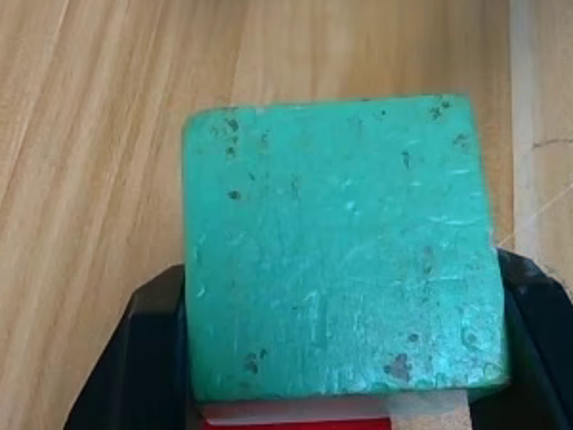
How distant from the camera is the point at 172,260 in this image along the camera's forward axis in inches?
7.96

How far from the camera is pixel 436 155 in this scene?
0.367 ft

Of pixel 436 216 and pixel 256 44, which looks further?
pixel 256 44

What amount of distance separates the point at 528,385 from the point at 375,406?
0.077ft

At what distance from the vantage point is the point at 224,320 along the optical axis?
0.340 ft

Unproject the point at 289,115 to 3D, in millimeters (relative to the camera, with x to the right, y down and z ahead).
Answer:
(0, -15, 114)

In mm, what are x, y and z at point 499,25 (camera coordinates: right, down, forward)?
(64, -57, 237)

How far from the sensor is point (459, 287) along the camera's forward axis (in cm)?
10.5

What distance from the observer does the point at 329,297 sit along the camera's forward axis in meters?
0.104

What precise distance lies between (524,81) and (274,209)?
0.143 meters

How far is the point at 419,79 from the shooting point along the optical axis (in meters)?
0.228

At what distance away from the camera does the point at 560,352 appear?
96 millimetres

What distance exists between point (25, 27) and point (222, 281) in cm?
16.4

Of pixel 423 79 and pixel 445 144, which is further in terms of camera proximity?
pixel 423 79

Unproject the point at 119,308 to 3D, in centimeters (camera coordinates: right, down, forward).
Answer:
(-4.4, 2.4, 19.5)

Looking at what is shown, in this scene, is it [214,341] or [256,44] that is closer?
[214,341]

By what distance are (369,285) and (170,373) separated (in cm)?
3.0

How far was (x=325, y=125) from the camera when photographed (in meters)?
0.114

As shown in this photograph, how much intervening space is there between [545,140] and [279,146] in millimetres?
129

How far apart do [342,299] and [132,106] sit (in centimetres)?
13.8

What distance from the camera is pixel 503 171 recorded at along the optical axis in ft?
0.701
